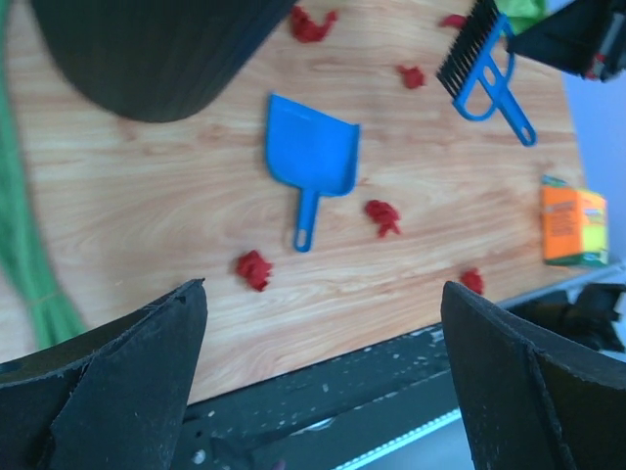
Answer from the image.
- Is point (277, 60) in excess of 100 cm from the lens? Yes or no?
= no
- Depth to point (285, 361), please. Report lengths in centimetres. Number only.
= 47.0
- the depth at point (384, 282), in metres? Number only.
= 0.545
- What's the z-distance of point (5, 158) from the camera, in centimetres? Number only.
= 35.1
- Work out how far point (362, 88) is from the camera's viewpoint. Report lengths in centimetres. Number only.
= 57.0
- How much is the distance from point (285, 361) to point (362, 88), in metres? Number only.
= 0.366
